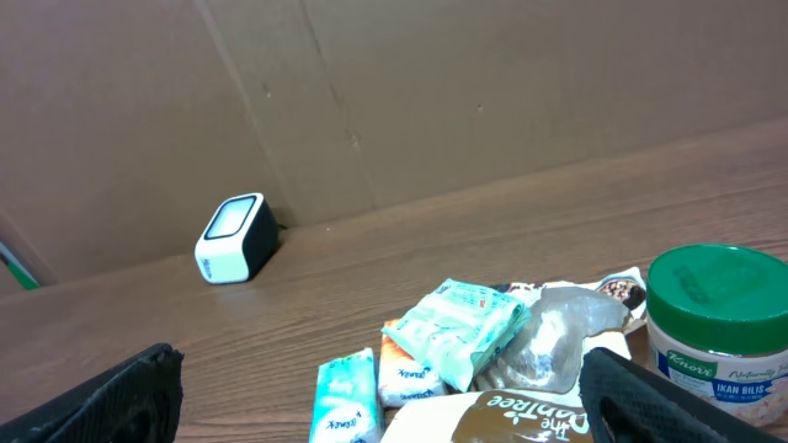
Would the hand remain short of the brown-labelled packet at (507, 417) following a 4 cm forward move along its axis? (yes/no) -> yes
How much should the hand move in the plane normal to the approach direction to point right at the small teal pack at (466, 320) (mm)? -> right by 54 mm, down by 117 mm
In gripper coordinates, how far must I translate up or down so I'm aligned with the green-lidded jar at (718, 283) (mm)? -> down by 47 mm
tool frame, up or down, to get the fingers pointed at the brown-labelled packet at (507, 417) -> down
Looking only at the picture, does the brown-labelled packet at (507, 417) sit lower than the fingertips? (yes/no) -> yes
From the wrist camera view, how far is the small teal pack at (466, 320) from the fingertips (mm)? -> ~209 mm
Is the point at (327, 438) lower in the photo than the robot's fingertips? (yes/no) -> yes
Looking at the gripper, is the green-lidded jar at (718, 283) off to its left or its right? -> right
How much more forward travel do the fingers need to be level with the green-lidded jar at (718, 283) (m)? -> ~0.107 m
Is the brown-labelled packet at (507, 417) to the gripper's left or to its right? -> right
